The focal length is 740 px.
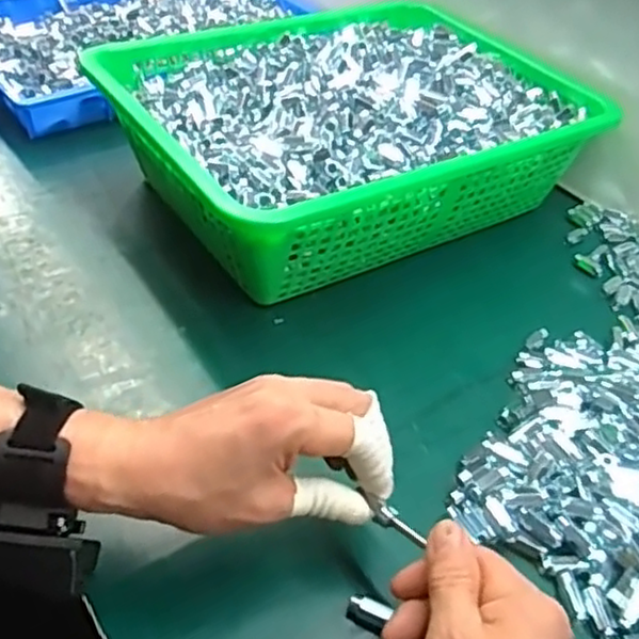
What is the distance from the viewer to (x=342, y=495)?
39.2 cm

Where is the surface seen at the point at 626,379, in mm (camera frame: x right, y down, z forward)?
(220, 43, 527)

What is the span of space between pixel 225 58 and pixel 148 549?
1.504 feet

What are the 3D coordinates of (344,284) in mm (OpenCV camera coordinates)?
(20, -29, 605)

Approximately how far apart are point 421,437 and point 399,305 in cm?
13.3

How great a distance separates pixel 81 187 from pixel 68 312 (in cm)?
18.1

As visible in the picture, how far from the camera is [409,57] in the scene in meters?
0.693

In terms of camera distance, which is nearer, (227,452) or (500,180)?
(227,452)

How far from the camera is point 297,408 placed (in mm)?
364

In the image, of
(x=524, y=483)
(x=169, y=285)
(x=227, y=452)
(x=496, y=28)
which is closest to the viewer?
(x=227, y=452)

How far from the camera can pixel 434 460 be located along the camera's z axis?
483 millimetres

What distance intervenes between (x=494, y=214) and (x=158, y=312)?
0.305 meters

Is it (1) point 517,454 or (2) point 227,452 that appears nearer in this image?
(2) point 227,452

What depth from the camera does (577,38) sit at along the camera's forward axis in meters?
0.696

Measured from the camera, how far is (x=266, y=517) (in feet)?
1.223

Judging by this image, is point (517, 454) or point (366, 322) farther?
point (366, 322)

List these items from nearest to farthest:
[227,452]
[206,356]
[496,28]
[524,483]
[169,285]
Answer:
1. [227,452]
2. [524,483]
3. [206,356]
4. [169,285]
5. [496,28]

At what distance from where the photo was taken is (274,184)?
558mm

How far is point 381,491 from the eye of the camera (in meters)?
0.396

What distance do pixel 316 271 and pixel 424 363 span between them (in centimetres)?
10.7

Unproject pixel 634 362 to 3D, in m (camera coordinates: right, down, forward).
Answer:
(0.236, 0.032, 0.550)

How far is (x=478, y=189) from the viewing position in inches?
23.81

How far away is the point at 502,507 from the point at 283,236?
0.224 meters
